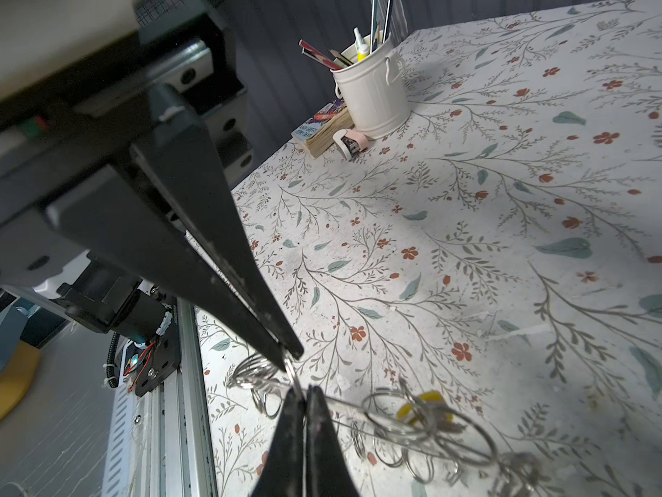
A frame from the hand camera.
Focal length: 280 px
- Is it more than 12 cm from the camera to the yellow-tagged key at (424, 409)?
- Yes
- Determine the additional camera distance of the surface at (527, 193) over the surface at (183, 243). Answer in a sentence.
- Depth difference is 20.9 cm.
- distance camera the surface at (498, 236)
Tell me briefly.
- About 27.1 cm from the camera.
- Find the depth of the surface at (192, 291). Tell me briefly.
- Looks like 7.6 cm.
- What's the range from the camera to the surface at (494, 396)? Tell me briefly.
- Looks like 20.2 cm.
